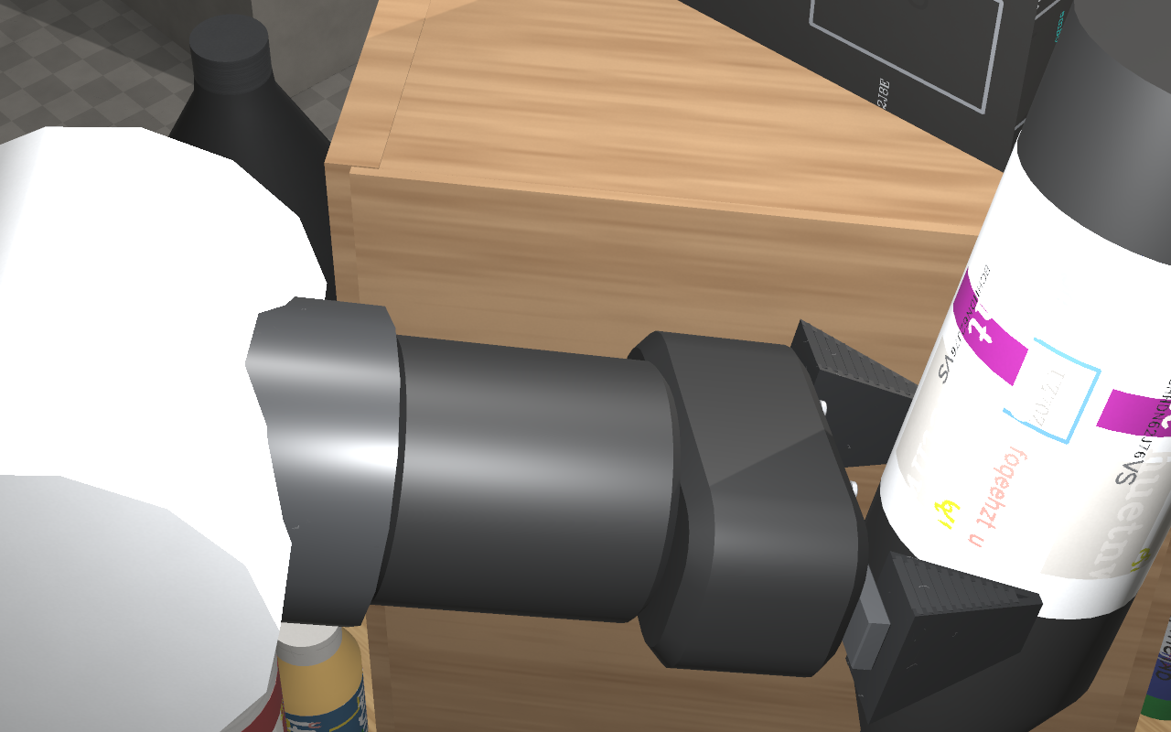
**What distance is the bottle @ column 321, row 679 from the camera at?
[a] 1.568m
[b] 0.952m**
b

**am i right that point column 907, row 207 is further from camera than point column 332, row 668
[a] No
[b] Yes**
a

**depth of point column 16, row 131
[a] 2.705m
[b] 4.295m
[c] 6.819m
[d] 10.826m**
a

